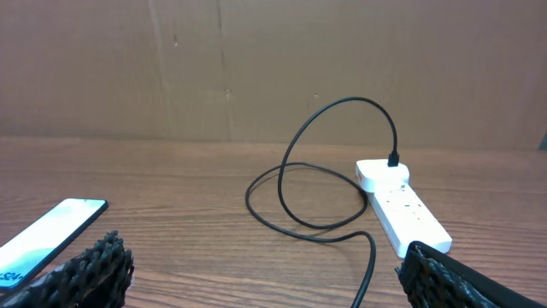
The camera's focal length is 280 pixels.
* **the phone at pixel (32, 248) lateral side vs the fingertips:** Left.
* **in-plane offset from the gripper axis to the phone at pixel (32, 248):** 297 millimetres to the left, 179 millimetres down.
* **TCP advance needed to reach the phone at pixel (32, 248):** 187 millimetres.
